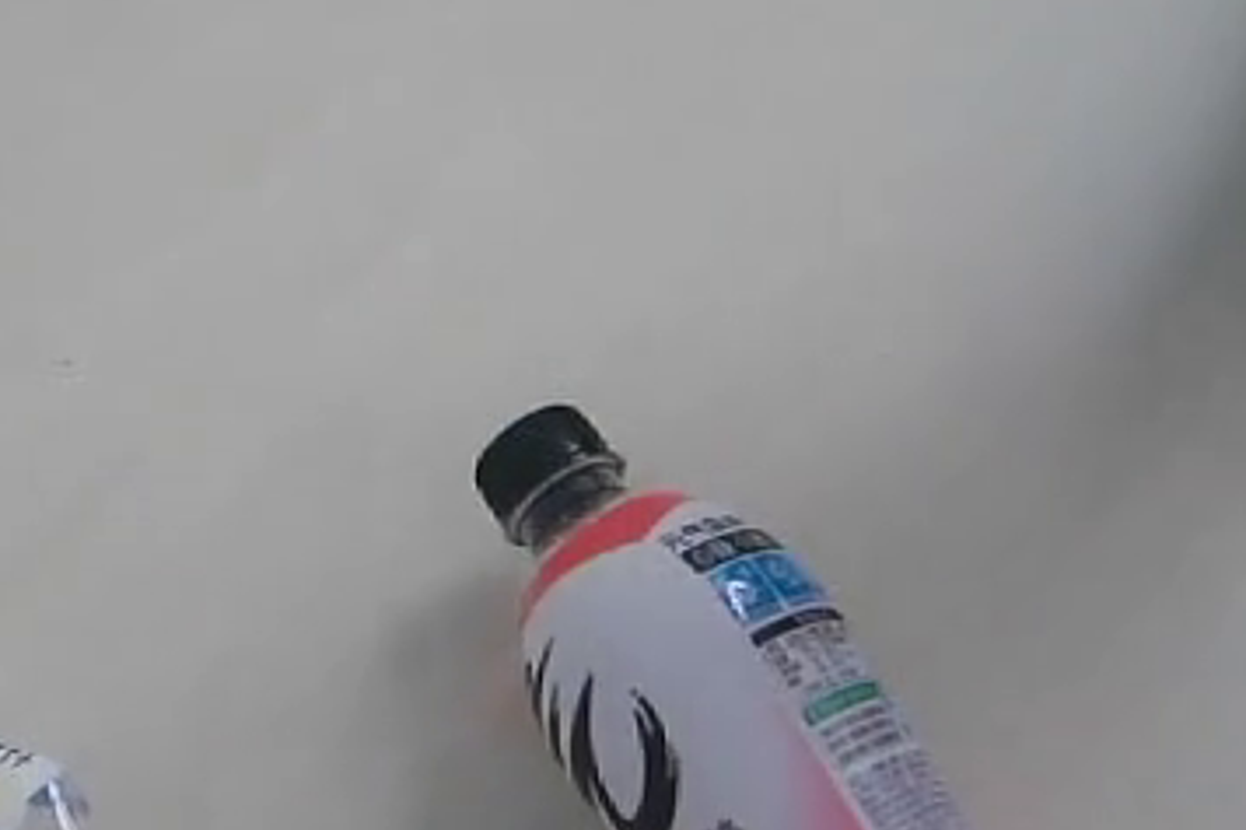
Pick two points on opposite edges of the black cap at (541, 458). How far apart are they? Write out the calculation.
Actual size ≈ 2.9 cm
Opposite edges: (481, 496), (591, 428)
Size in pixels = √((591 - 481)² + (496 - 428)²) = 129 px
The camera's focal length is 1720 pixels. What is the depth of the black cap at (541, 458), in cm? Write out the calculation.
Depth = focal length × actual size / size in pixels = 1720 × 2.9 / 129 = 38.7 cm
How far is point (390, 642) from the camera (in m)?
0.41
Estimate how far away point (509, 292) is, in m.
0.45
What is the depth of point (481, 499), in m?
0.43
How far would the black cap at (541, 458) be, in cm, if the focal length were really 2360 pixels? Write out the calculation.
Depth = focal length × actual size / size in pixels = 2360 × 2.9 / 129 = 53.1 cm
